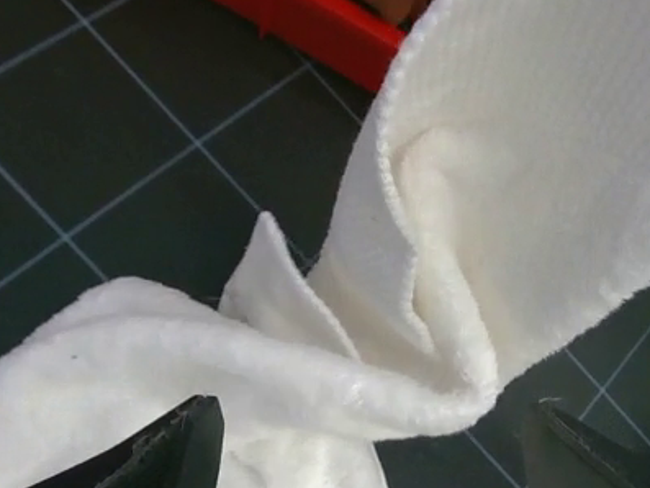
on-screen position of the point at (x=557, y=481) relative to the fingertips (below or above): Below.
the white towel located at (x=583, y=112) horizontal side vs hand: Right.
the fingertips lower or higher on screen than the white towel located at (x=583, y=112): Lower.
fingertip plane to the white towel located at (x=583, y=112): 6.6 centimetres.
